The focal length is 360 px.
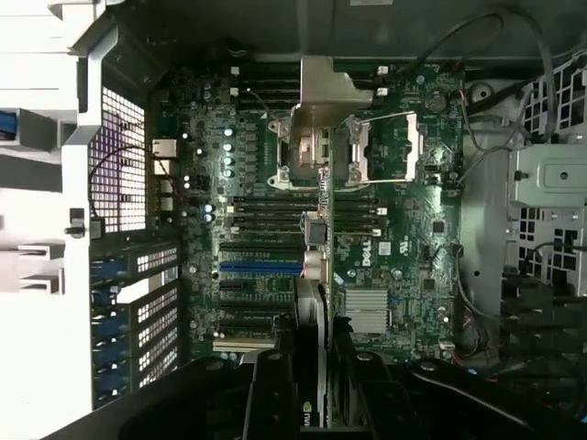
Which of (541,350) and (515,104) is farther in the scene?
(515,104)

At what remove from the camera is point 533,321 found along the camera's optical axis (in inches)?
11.41

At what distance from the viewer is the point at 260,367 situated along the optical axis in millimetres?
103

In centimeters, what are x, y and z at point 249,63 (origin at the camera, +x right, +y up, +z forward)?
(-4.4, 16.2, 36.3)

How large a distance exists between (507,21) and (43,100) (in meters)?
0.463

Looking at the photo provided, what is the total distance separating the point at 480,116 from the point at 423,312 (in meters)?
0.208

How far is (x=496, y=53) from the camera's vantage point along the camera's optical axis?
336 mm

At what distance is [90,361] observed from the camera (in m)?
0.232

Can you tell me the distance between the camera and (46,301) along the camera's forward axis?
40.8 centimetres

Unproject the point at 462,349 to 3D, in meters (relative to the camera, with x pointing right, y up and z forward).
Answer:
(0.173, -0.128, 0.365)

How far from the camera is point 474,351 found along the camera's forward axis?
0.363 meters

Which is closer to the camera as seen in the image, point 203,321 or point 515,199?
point 515,199

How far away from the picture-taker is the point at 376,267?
367mm

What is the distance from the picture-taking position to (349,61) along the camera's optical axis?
1.169 feet

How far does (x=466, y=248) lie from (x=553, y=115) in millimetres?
146

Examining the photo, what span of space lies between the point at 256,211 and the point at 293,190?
43 millimetres

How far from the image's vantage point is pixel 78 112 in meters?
0.242

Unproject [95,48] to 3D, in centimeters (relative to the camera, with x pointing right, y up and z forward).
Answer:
(-13.1, 11.7, 23.8)

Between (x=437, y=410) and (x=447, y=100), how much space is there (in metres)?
0.333

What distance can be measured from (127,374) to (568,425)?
0.281 metres

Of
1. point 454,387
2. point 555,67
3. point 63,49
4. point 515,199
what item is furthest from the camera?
point 63,49

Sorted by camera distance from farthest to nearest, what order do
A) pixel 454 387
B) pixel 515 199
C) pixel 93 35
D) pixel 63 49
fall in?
1. pixel 63 49
2. pixel 515 199
3. pixel 93 35
4. pixel 454 387

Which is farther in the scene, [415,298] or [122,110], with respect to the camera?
[415,298]
